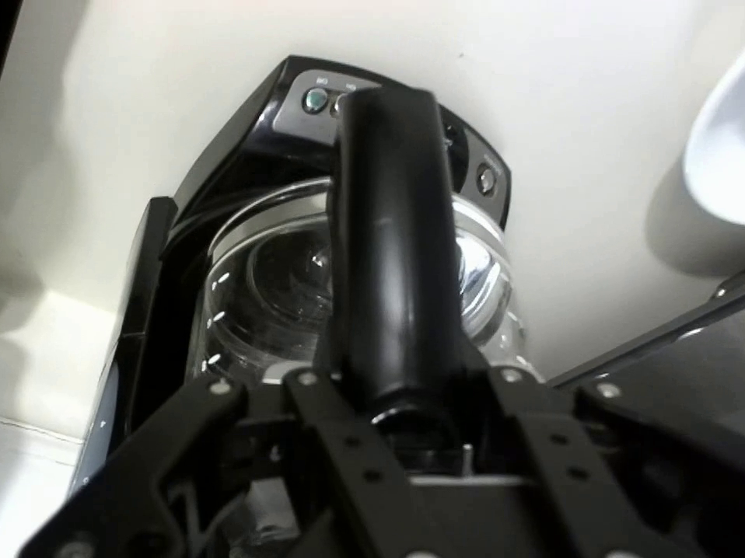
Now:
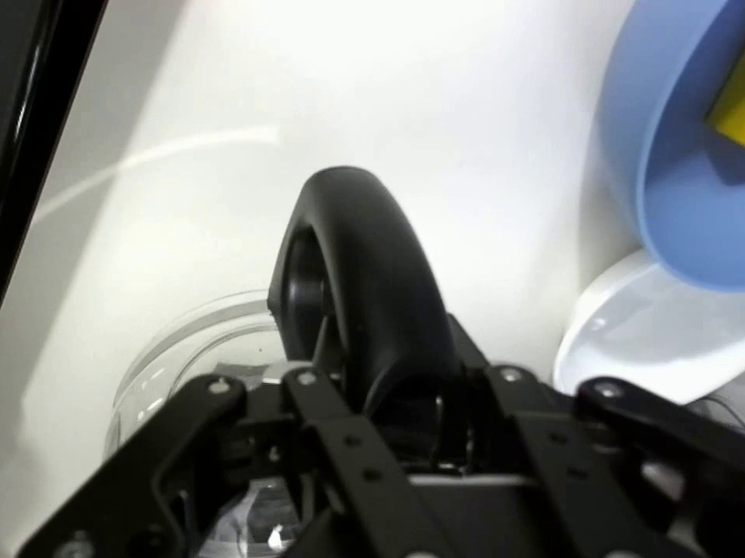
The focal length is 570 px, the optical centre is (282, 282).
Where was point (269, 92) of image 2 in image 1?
out of view
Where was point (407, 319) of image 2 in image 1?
moved
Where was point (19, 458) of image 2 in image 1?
[59, 160]
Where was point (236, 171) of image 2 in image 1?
out of view
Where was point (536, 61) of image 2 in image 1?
out of view
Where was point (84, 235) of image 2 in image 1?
out of view
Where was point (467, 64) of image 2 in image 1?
out of view
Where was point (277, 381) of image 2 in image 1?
on the gripper
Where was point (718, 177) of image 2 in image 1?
out of view
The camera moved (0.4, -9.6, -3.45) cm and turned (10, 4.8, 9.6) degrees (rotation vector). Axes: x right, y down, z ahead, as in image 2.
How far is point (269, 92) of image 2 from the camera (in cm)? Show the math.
Same point in image 1: out of view, so can't triangulate
Estimated depth: about 22.8 cm
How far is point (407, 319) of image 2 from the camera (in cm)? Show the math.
Same point in image 1: it moved, so can't triangulate
Estimated depth: about 13.7 cm
